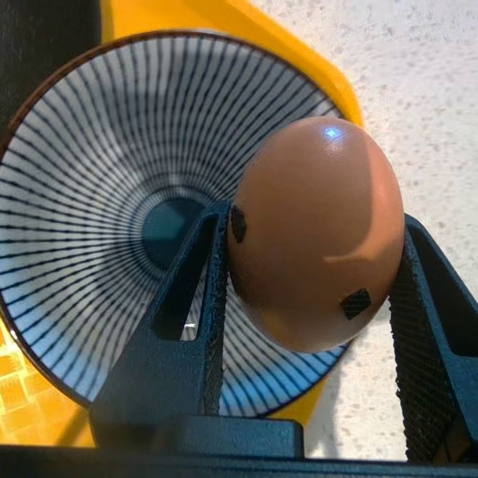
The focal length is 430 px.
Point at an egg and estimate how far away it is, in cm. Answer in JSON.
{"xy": [317, 211], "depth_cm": 9.0}
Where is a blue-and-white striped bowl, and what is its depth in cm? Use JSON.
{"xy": [143, 127], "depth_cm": 14.2}
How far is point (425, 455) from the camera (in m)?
0.079
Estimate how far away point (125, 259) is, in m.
0.153
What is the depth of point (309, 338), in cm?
10.2
